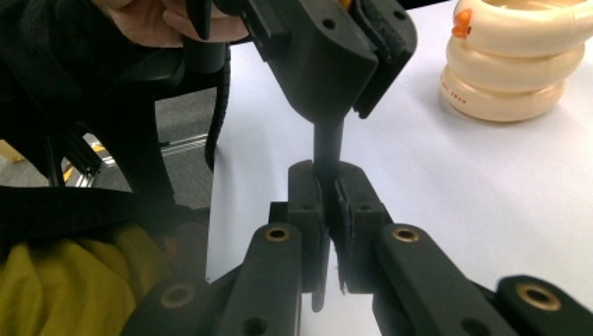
### how far away is the spot at pixel (499, 79) from the camera in this shot
24.9 cm.

### Which has more distance from the camera: the spot at pixel (56, 216) or the spot at pixel (216, 42)?
I'd go with the spot at pixel (56, 216).

### Which is farther away in this picture, the spot at pixel (238, 163) or the spot at pixel (189, 237)?
It's the spot at pixel (189, 237).

### Is the spot at pixel (238, 83) less than 90 cm out from the lens?
yes

### The spot at pixel (216, 42) and the spot at pixel (56, 216): distance?
Roughly 26.0 cm.

### Estimate the camera's range to the spot at pixel (41, 261).
I'd say 28.7 cm.

### Straight-line distance, the spot at pixel (499, 79) to the spot at pixel (41, 261)?
Straight line: 44.4 cm.

### Distance between the spot at pixel (238, 83) and the spot at pixel (238, 163) please
It's about 16.0 cm.

